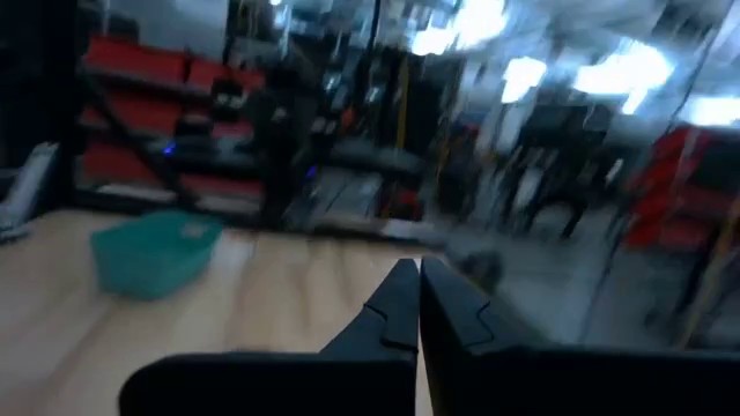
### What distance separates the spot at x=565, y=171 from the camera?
Somewhere near 4052 mm.

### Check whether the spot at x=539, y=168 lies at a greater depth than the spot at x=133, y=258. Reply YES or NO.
YES

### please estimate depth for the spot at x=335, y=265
About 643 mm.

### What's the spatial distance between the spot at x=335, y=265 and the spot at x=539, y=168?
They're about 3979 mm apart.

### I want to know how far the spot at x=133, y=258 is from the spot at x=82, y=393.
I get 160 mm.

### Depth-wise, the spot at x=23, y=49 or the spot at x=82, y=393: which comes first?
The spot at x=82, y=393 is closer to the camera.

